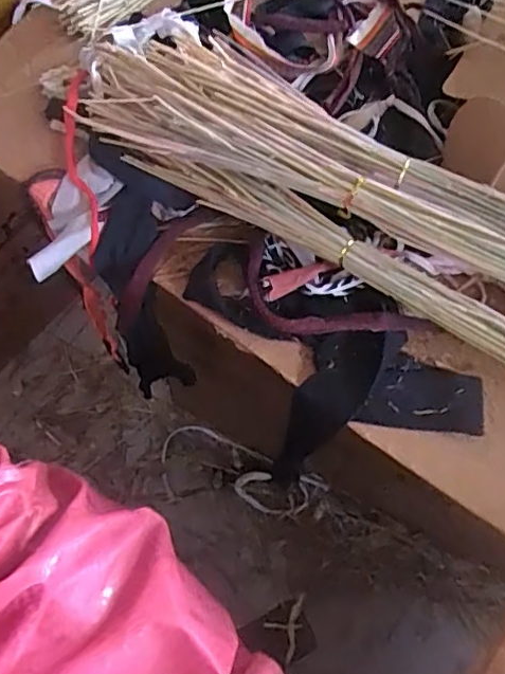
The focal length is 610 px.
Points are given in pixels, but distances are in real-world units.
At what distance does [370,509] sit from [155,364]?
0.43m

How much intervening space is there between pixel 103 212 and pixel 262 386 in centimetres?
52.0

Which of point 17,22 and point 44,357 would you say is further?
point 44,357

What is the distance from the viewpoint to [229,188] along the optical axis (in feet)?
1.22

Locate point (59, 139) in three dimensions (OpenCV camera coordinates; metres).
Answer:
(-0.137, -0.142, 0.425)

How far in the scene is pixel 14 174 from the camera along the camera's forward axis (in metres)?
0.42

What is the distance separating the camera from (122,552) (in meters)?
0.31

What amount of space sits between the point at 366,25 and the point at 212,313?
0.871ft

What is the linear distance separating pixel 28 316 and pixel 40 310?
0.064 feet

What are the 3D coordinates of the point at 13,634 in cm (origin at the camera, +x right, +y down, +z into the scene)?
(-9.6, 11.8, 26.1)

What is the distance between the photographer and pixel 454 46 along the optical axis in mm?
422

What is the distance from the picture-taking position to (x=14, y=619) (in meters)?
0.26

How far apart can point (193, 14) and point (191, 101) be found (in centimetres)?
15.4

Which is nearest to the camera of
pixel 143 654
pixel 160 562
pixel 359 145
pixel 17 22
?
pixel 143 654

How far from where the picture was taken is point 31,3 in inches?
17.94

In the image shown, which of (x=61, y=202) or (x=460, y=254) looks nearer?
(x=460, y=254)

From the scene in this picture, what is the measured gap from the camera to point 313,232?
36.4cm

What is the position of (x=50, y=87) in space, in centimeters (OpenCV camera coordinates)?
(-14.9, -18.4, 43.5)

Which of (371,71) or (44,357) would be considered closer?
(371,71)

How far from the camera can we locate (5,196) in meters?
0.67

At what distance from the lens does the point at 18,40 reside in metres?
0.46

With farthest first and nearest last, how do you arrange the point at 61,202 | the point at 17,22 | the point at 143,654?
the point at 17,22
the point at 61,202
the point at 143,654

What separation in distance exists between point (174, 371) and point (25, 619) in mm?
366
